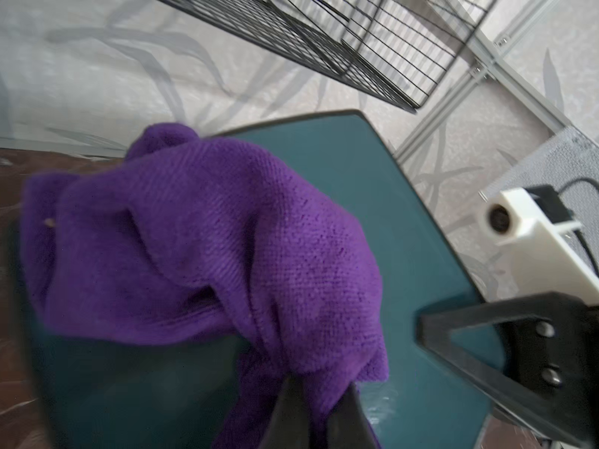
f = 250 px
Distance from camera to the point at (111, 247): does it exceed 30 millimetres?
yes

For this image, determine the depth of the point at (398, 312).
133 millimetres

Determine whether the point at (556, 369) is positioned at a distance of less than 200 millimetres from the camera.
yes

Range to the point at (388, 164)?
161 millimetres

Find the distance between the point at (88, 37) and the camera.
313 millimetres

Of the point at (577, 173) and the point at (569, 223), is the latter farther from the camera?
no

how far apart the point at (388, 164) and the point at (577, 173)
563 millimetres

